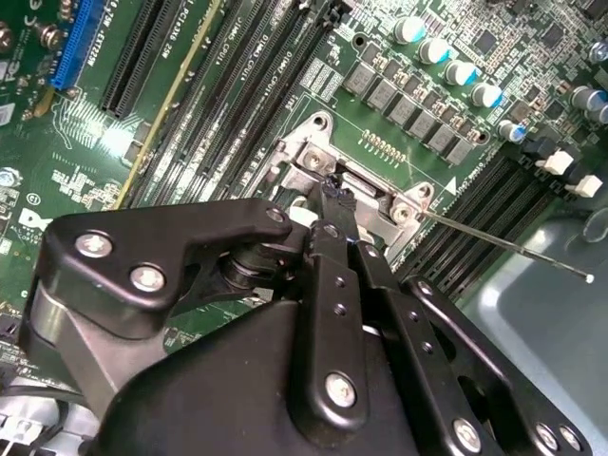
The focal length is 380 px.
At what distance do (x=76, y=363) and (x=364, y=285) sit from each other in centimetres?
7.4

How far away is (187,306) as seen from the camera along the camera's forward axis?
0.098 meters

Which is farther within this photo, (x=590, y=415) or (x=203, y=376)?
(x=590, y=415)

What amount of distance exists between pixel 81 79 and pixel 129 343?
11.1cm

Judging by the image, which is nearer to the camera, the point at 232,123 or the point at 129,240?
the point at 129,240

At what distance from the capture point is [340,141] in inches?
6.00

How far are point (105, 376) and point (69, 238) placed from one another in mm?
25

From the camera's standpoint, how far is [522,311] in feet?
0.572

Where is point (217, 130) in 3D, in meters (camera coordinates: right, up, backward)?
(-0.033, 0.037, -0.145)

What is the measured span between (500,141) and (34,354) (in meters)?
0.173

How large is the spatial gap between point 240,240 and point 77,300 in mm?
43

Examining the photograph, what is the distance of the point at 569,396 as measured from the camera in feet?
0.461

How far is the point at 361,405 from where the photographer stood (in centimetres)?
6.2

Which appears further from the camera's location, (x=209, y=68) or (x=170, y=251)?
(x=209, y=68)

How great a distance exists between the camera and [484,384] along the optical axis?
0.097 m

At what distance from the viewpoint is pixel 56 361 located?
0.238 ft

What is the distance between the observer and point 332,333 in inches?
2.95

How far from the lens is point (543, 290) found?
0.170 metres

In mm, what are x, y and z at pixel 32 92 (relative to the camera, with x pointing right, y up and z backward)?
(-84, 42, -116)

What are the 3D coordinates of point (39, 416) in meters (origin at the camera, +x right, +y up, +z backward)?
(-0.159, -0.115, -0.225)

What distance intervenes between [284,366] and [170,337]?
0.139m
